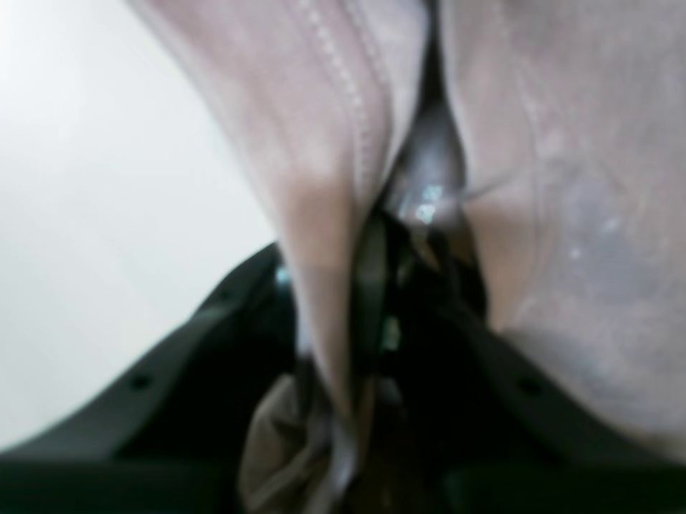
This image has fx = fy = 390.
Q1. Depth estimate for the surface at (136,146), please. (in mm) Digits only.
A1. 97

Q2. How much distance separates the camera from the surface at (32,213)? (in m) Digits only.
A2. 0.095

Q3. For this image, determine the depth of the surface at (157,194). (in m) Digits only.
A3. 0.099

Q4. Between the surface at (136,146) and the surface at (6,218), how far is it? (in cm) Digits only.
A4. 3.7

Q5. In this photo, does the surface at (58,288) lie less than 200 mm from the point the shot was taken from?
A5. Yes

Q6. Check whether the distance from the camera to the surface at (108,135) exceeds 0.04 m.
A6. Yes

